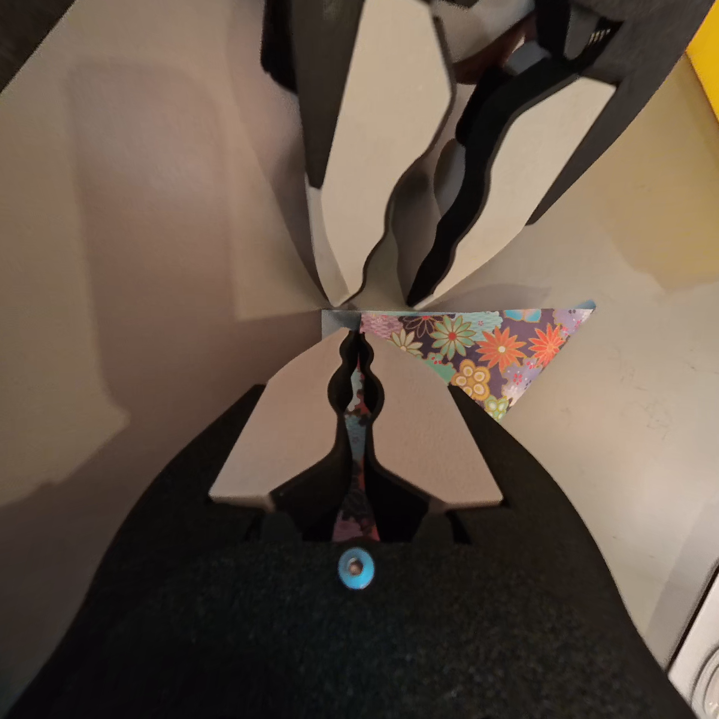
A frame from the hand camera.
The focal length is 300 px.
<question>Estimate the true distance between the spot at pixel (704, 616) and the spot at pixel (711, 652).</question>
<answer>47 mm</answer>
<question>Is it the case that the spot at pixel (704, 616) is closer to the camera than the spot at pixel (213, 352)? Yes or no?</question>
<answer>no</answer>
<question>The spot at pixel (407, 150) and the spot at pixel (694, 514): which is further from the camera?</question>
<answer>the spot at pixel (694, 514)</answer>
